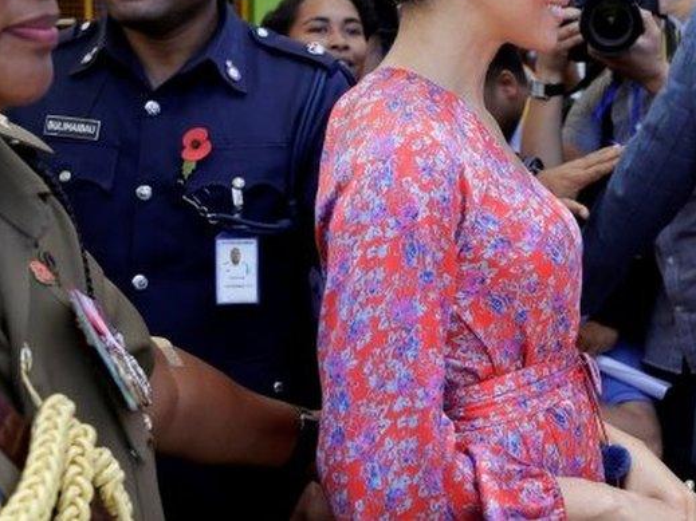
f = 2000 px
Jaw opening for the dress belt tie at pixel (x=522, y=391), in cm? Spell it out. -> Six centimetres
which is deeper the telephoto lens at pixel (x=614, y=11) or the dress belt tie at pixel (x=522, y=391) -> The telephoto lens
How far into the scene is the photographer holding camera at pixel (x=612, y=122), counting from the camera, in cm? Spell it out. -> Three hundred sixty-two centimetres
